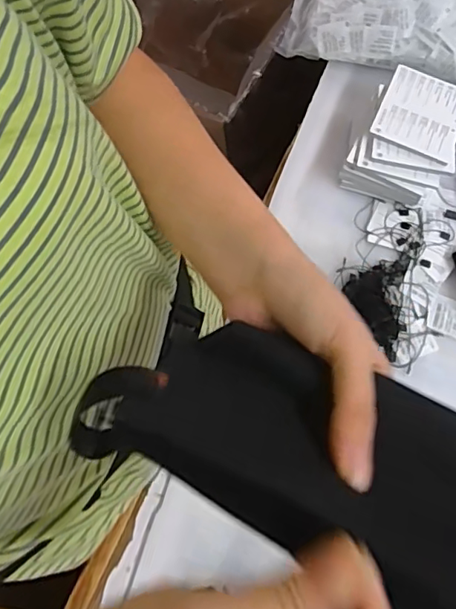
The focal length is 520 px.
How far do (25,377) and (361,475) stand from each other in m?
0.154

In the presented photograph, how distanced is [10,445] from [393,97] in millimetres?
485

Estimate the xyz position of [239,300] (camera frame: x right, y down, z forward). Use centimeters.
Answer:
(0.7, -0.6, 28.5)

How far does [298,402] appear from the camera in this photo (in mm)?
251

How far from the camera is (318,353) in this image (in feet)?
0.857

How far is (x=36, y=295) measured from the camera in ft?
0.808

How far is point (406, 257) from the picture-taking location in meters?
0.572

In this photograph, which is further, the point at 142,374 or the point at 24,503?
the point at 24,503

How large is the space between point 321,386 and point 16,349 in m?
0.137

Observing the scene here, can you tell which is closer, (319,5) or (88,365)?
(88,365)

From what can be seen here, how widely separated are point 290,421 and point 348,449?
2.7 cm

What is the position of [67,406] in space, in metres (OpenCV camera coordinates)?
(-0.082, 0.047, 0.305)

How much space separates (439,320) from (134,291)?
1.184ft

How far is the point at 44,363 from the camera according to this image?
0.276m

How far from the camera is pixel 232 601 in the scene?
212mm

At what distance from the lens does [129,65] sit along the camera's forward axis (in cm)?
32.5

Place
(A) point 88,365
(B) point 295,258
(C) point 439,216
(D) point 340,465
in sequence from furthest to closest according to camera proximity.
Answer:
(C) point 439,216 → (A) point 88,365 → (B) point 295,258 → (D) point 340,465

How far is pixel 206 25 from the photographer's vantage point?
106.8 centimetres

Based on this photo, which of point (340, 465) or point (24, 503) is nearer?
point (340, 465)

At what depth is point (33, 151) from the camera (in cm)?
21.1

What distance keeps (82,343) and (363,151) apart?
0.373m

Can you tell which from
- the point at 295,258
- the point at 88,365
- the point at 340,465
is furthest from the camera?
the point at 88,365

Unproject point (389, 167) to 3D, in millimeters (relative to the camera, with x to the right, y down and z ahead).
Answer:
(176, -148, 536)
